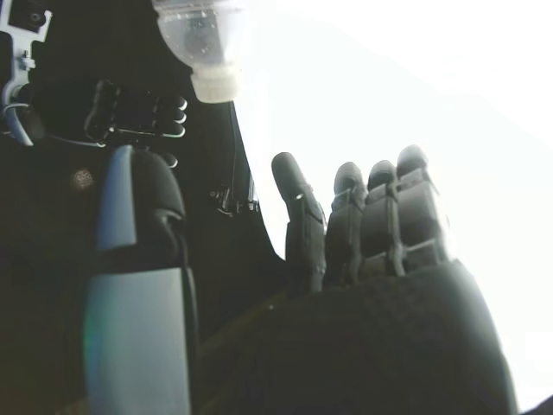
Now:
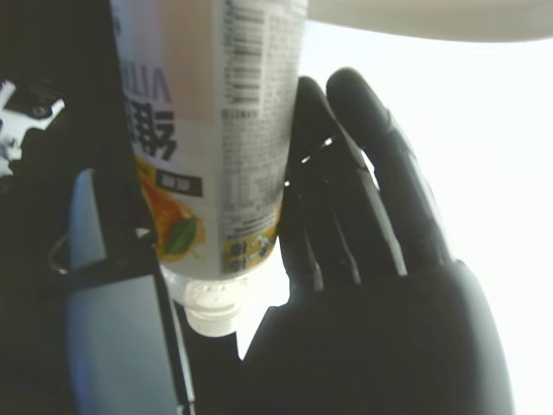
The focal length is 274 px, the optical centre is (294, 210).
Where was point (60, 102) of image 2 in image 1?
[50, 12]
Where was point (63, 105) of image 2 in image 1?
[53, 14]
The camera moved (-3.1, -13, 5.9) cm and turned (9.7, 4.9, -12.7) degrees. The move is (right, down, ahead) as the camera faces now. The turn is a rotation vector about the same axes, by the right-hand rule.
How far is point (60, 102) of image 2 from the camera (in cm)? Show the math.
Match in image 1: (50, 12)
Lens distortion: too large to triangulate
Depth by eye ≈ 24.2 cm
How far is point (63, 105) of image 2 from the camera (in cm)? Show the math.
Match in image 1: (53, 14)
Lens distortion: too large to triangulate
Depth by eye ≈ 24.4 cm
